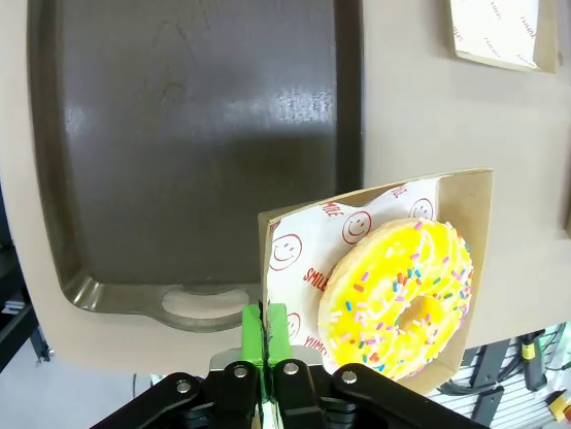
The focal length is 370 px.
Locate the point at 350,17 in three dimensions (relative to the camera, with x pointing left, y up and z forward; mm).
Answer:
(-55, 162, 274)

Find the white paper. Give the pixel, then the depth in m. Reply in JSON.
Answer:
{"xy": [302, 236], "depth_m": 0.150}

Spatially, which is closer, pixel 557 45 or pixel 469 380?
pixel 557 45

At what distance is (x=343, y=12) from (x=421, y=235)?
0.21 meters

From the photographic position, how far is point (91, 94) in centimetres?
28.8

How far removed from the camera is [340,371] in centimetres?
10.3

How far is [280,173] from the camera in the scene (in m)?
0.32

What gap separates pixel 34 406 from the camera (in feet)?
4.72

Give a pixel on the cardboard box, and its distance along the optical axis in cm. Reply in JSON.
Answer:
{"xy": [470, 195], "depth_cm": 17.4}

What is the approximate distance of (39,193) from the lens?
0.28m

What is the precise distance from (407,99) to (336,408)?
0.944 feet

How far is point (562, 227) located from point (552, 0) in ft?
0.88

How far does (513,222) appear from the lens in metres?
0.36

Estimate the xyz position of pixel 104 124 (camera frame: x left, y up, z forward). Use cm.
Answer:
(16.0, 8.0, 29.7)

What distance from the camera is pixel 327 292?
15.9cm

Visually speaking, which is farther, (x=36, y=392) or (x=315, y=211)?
(x=36, y=392)

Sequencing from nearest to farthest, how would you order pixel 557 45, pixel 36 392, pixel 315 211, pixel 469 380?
pixel 315 211
pixel 557 45
pixel 469 380
pixel 36 392

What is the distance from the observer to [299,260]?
6.03 inches

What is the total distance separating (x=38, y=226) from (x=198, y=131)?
198 mm

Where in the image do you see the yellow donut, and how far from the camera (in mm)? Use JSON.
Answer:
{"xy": [358, 289], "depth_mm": 156}
